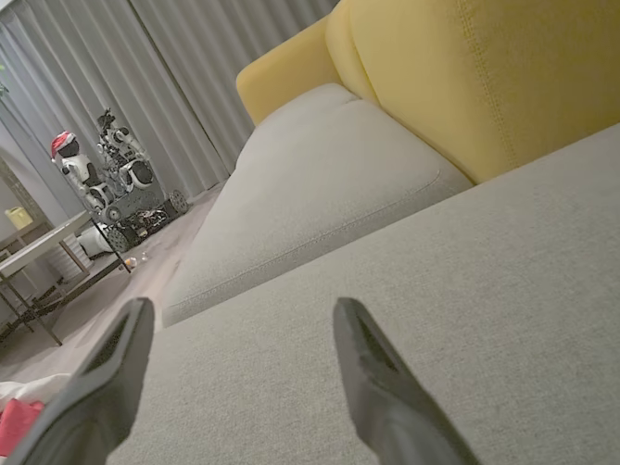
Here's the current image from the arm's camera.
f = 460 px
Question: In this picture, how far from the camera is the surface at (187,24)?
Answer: 3.543 meters.

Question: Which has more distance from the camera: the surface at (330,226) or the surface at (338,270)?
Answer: The surface at (330,226).

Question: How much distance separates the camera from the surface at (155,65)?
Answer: 3.625 meters.

